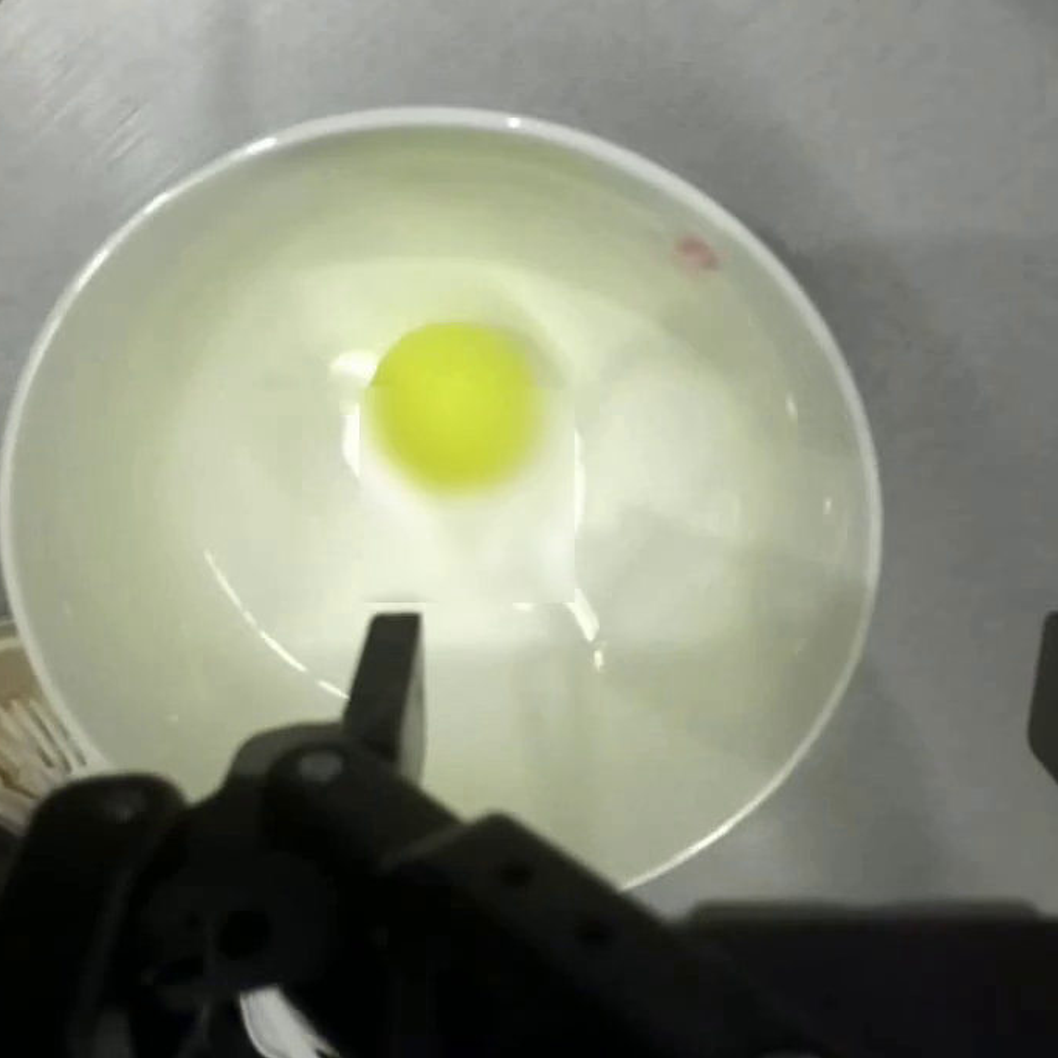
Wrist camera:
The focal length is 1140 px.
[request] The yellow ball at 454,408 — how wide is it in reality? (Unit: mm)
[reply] The yellow ball at 454,408 measures 41 millimetres across.
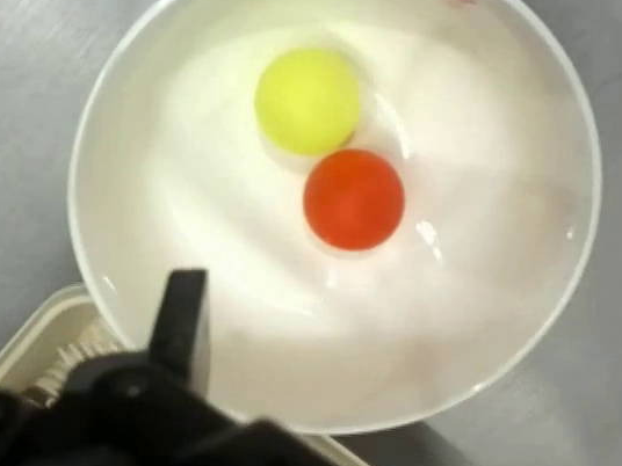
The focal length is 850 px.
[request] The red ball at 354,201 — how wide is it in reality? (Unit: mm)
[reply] The red ball at 354,201 measures 38 millimetres across.
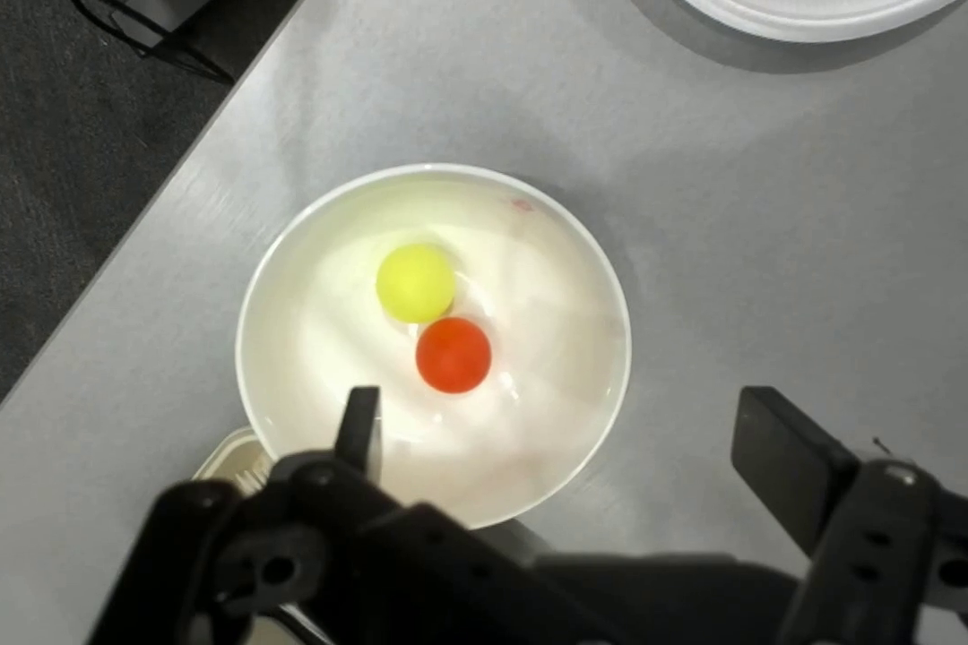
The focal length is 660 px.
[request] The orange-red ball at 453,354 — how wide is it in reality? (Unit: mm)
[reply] The orange-red ball at 453,354 measures 38 millimetres across.
